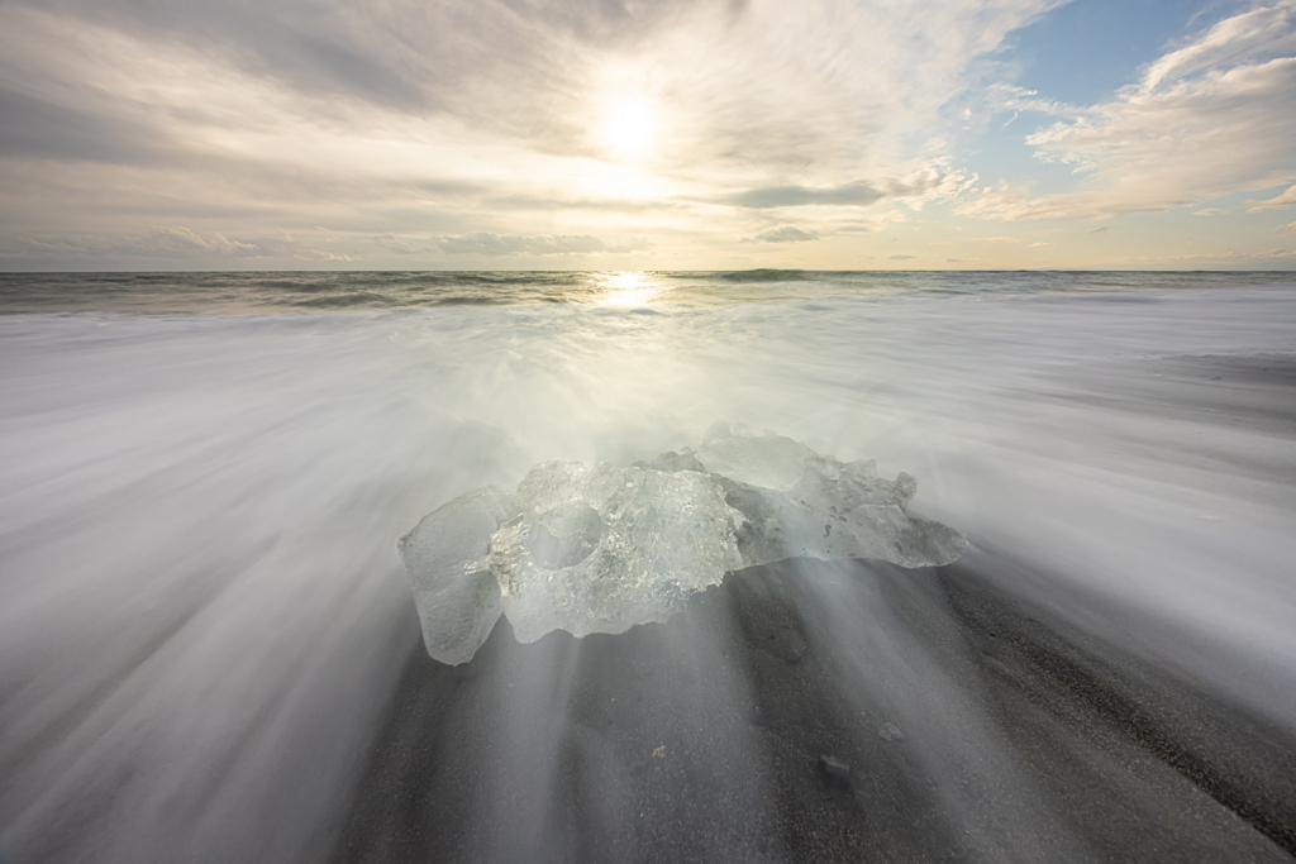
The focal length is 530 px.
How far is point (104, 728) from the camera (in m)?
0.570
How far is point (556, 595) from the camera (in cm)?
68.6
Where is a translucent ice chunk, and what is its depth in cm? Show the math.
Pixel: (649, 536)
Opposite edges: (413, 580), (914, 490)
Apparent span = sqrt((914 - 413)**2 + (580 - 490)**2) = 509 px
Actual span ~ 75.0 cm
Depth = focal length * actual span / apparent span = 530 * 75.0 / 509 = 78.1 cm
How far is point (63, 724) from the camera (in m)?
0.576
